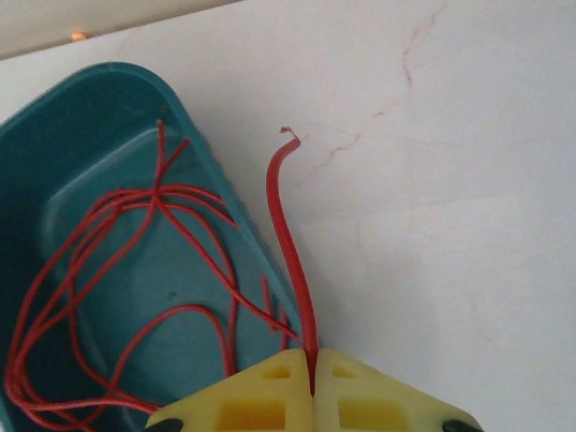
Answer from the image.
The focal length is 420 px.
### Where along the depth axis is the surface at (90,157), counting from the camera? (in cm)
About 28.8 cm

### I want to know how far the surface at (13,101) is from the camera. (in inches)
About 12.9 in

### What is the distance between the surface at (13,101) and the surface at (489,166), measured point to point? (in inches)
About 13.5 in

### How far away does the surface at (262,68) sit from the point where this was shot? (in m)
About 0.283 m

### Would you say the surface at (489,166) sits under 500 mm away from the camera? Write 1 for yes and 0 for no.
1

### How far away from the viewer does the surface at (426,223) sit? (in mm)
About 244 mm

